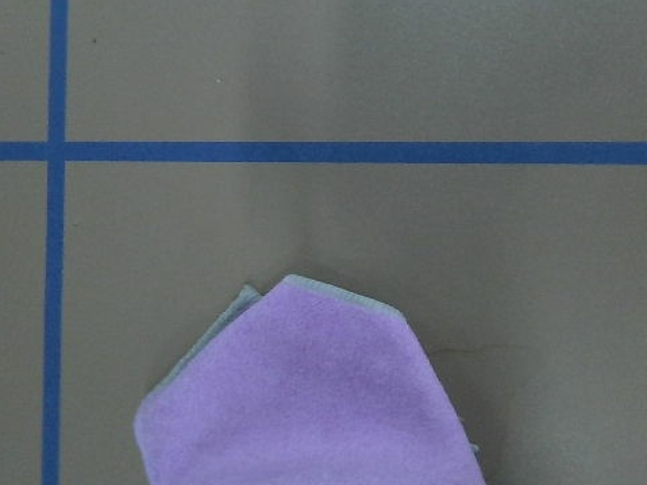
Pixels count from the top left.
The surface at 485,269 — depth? 11.4 in
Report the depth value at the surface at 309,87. 12.1 in
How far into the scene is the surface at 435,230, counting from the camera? 11.6 in
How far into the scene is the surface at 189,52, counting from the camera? 12.6 in
